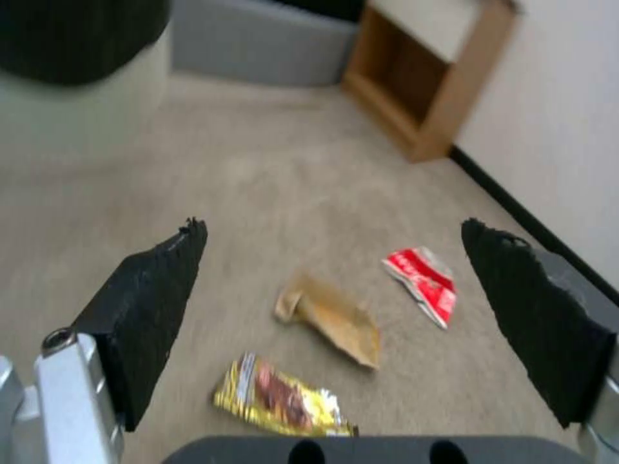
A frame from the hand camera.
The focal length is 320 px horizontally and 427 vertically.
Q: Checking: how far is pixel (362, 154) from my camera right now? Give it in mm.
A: 993
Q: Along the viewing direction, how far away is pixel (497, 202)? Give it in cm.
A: 119.4
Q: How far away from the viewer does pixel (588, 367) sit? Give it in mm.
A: 72
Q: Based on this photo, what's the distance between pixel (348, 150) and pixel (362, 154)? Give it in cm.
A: 5.2
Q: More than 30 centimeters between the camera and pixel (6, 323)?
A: yep
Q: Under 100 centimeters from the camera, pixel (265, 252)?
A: yep
